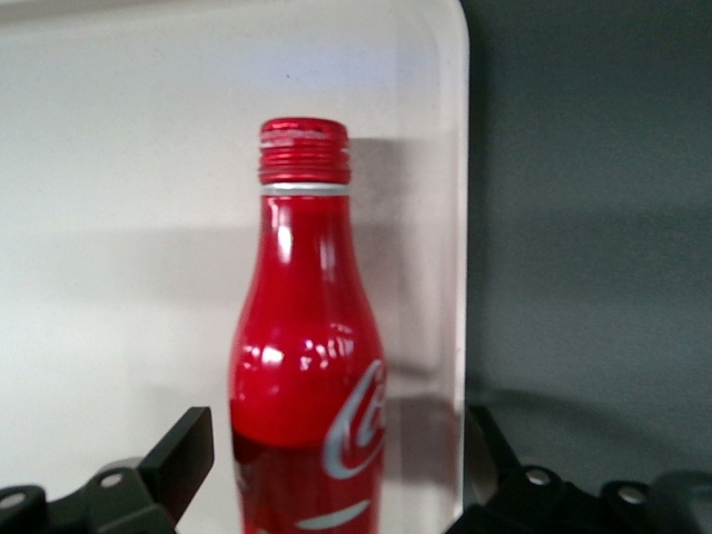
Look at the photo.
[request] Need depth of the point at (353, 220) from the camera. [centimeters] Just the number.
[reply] 16.8
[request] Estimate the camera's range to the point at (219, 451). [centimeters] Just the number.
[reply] 19.6
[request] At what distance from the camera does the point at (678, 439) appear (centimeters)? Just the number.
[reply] 15.8
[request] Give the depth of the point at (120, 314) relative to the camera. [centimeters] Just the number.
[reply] 19.5
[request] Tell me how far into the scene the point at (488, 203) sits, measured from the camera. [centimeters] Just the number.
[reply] 15.9
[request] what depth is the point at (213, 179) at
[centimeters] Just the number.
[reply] 17.7
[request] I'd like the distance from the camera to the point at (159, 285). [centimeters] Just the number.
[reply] 18.9
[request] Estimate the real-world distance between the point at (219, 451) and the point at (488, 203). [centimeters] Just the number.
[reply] 16.0
